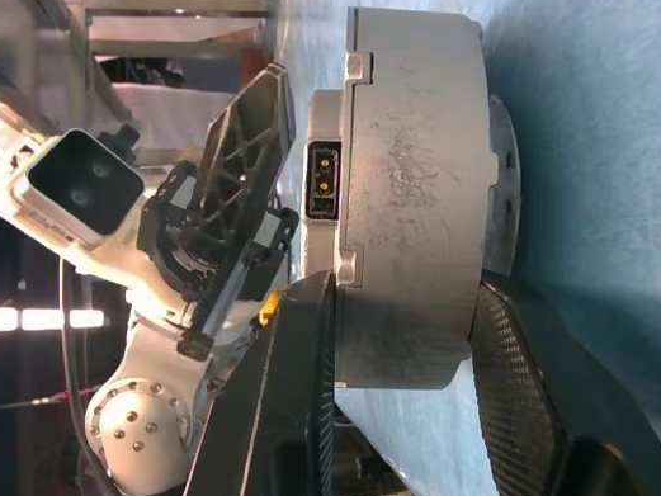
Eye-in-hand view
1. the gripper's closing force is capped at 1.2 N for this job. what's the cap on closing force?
1.2 N
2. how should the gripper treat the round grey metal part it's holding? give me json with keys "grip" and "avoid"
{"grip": "hold it firmly across its two flat faces with the textured finger pads", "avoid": "pressing on or knocking the connector with the gold pins"}
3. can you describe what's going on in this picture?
a gripper with dark, textured fingers is holding a scuffed, round grey metal part over a light blue surface. a white robot arm with a black gripper is on the other side, with metal framing and bright lights in the background. the view looks turned on its side.
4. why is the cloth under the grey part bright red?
it isn't red, the cloth is light blue.
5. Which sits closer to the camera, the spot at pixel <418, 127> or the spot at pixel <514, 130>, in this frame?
the spot at pixel <418, 127>
